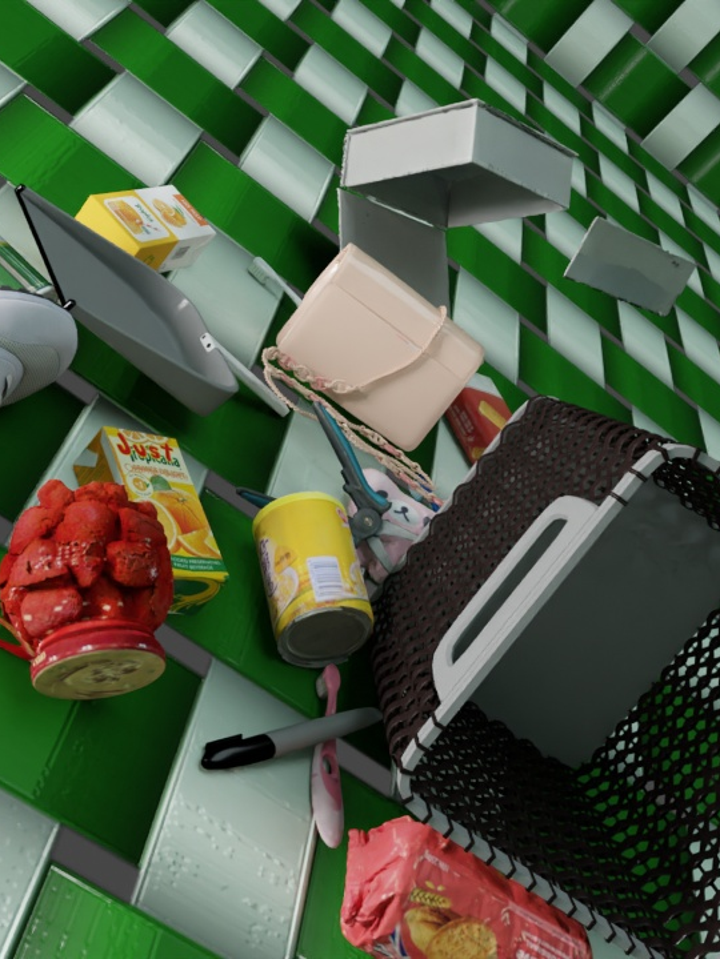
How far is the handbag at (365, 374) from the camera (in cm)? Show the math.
Endpoints: (262, 364), (432, 484)
Real size: about 17.1 cm
Apparent size = sqrt((432 - 262)^2 + (484 - 364)^2) = 208 px
Focal length: about 1220 px
Depth = focal length * real size / apparent size = 1220 * 17.1 / 208 = 100.3 cm
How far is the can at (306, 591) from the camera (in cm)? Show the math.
Endpoints: (292, 493), (334, 664)
Real size: about 11.9 cm
Apparent size = sqrt((334 - 292)^2 + (664 - 493)^2) = 176 px
Depth = focal length * real size / apparent size = 1220 * 11.9 / 176 = 82.5 cm
